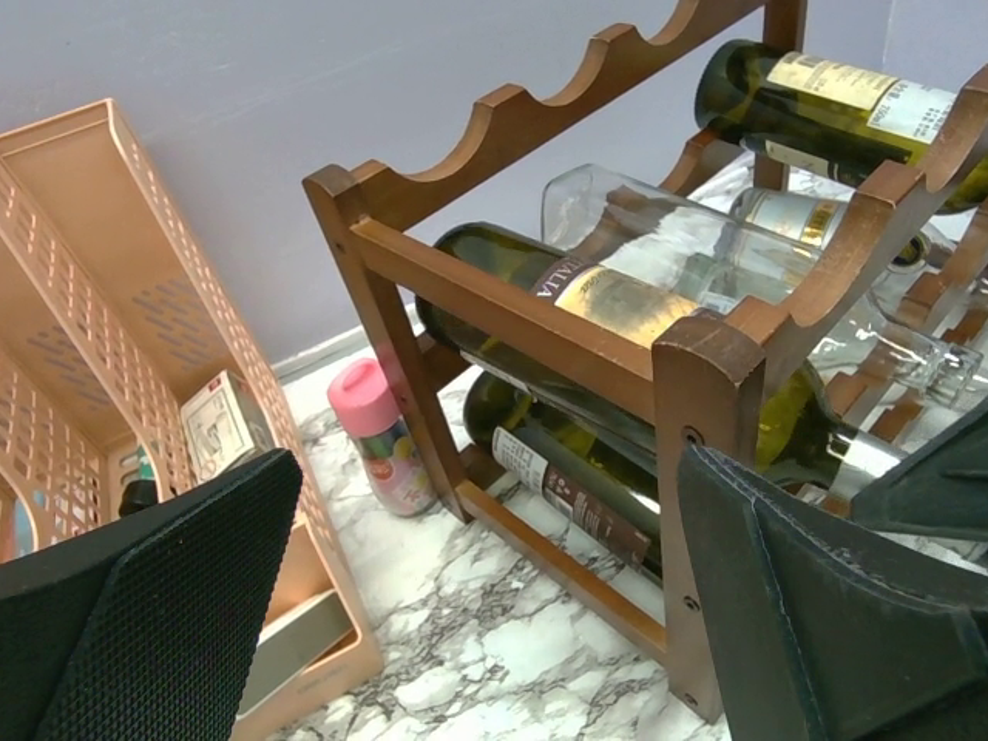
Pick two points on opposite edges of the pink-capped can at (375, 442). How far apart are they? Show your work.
Physical size ≈ 3.5 cm
Edges: (358, 450), (406, 429)
Size in pixels = √((406 − 358)² + (450 − 429)²) = 52 px
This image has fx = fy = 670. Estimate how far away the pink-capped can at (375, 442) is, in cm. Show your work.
Distance from the camera = focal length × physical size ÷ size in pixels = 670 × 3.5 ÷ 52 = 45.1 cm
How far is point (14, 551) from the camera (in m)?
0.51
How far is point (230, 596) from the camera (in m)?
0.11
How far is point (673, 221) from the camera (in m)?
0.40
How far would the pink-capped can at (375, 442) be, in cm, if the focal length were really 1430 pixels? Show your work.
Distance from the camera = focal length × physical size ÷ size in pixels = 1430 × 3.5 ÷ 52 = 96.2 cm
